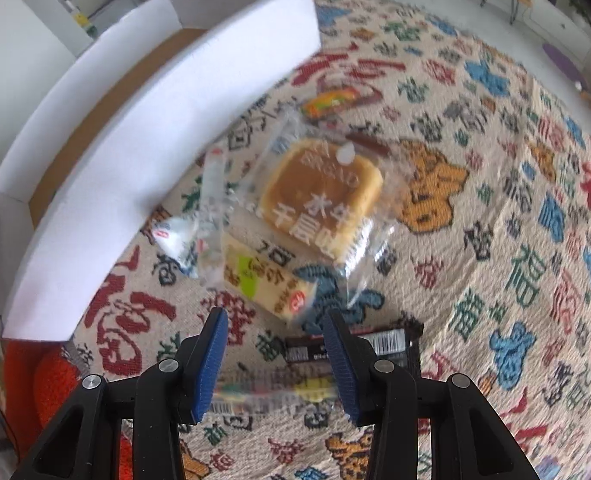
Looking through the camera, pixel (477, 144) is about 213 mm away.
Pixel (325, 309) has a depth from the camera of 195 mm.
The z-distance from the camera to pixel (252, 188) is 184 mm.
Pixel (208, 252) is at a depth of 188 mm.
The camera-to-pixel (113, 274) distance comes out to 230 mm.
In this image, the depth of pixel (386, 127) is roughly 231 mm.
